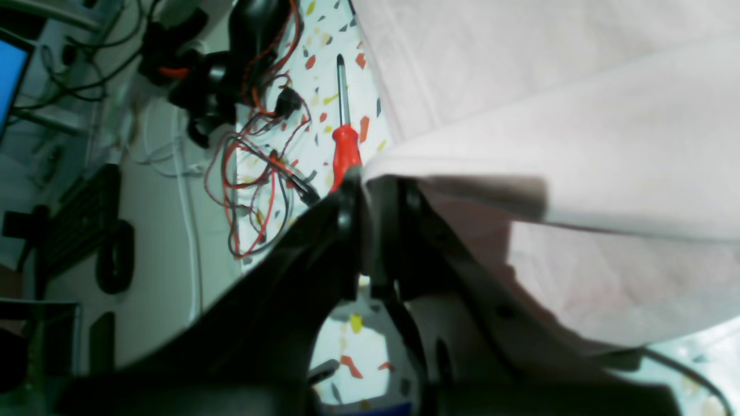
Q1. Estimate depth: the point at x=735, y=318.
A1. 11.4 centimeters

Q2. Could you check which is nearer to the camera, the point at x=121, y=147 or the point at x=676, y=356?
A2. the point at x=676, y=356

Q3. How far away does the point at x=652, y=73 sit from the point where this was shot?
A3. 13.1 centimeters

Q4. Say which is nearer to the lens: the point at x=167, y=133 or the point at x=118, y=65.
A4. the point at x=167, y=133

